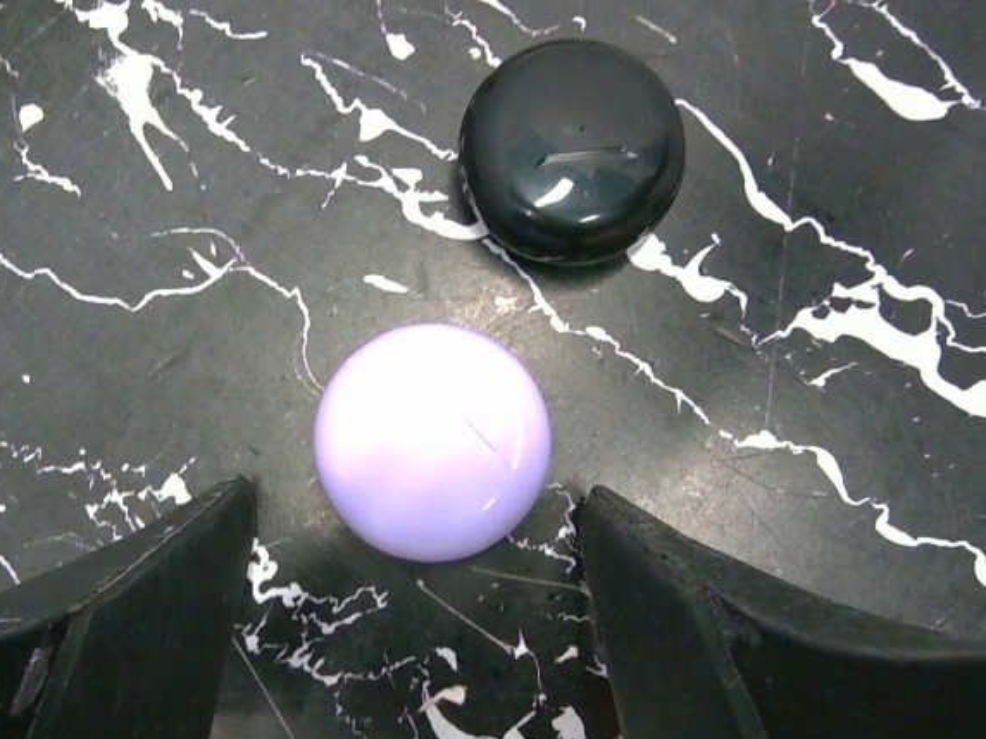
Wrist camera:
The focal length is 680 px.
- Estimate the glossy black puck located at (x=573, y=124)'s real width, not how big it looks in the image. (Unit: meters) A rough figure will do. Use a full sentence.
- The width across the glossy black puck located at (x=573, y=124) works out to 0.05 m.
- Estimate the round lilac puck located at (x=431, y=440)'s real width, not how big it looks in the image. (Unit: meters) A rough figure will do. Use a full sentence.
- The width across the round lilac puck located at (x=431, y=440) works out to 0.05 m.
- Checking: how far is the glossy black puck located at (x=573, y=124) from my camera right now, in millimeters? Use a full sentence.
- The glossy black puck located at (x=573, y=124) is at a depth of 138 mm.
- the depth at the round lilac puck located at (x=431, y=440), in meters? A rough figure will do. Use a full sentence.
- From the lens, the round lilac puck located at (x=431, y=440) is about 0.13 m away.
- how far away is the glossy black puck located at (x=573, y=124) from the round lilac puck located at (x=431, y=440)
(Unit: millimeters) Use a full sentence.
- As the crow flies, the round lilac puck located at (x=431, y=440) to the glossy black puck located at (x=573, y=124) is 71 mm.
